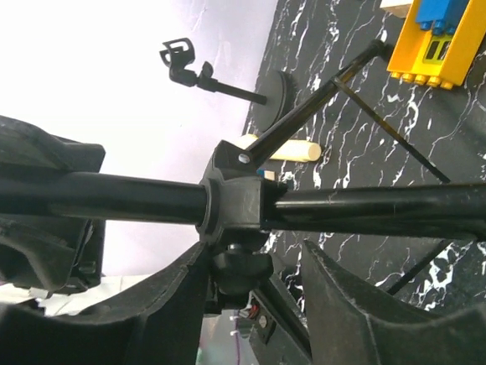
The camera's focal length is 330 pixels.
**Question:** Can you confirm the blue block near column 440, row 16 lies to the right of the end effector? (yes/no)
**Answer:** yes

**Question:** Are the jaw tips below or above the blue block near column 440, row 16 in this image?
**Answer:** below

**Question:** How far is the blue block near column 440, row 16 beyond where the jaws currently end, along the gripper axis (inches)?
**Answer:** ~8.8 inches

